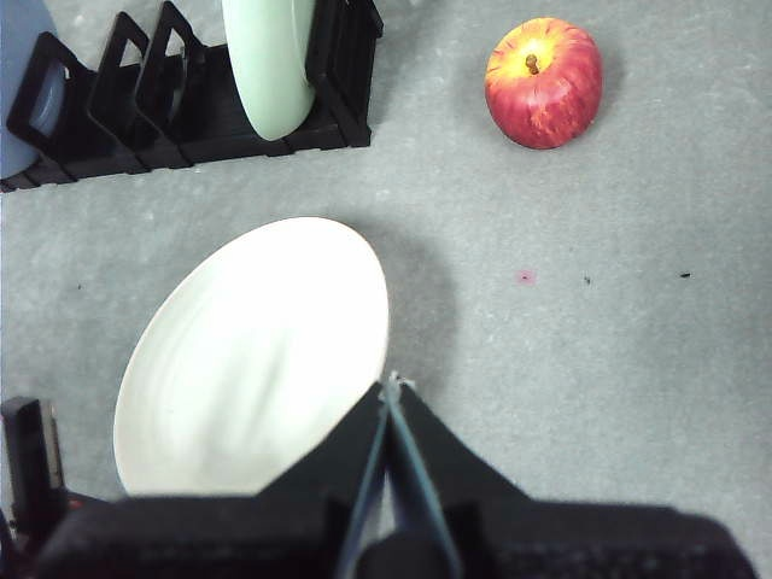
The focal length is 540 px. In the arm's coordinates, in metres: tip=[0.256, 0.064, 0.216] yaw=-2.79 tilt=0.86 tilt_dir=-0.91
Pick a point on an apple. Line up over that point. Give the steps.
Apple: at (543, 81)
Where the gripper would land: (508, 478)
Offset right in the picture ~ 0.046 m
Offset up in the picture ~ 0.212 m
Picture right, in the arm's axes = (cos(yaw), sin(yaw)) = (cos(-2.79), sin(-2.79)) = (-0.939, -0.344)
Picture up, in the arm's axes = (-sin(yaw), cos(yaw)) = (0.344, -0.939)
Move = offset right * picture right + offset up * picture up = 0.046 * (-0.939, -0.344) + 0.212 * (0.344, -0.939) = (0.030, -0.215) m
Target = tip + move = (0.256, 0.064) + (0.030, -0.215) = (0.286, -0.151) m
Length of the move = sqrt(0.030**2 + (-0.215)**2) = 0.217 m
Already lined up (within 0.02 m)? 0.217 >= 0.02, so no
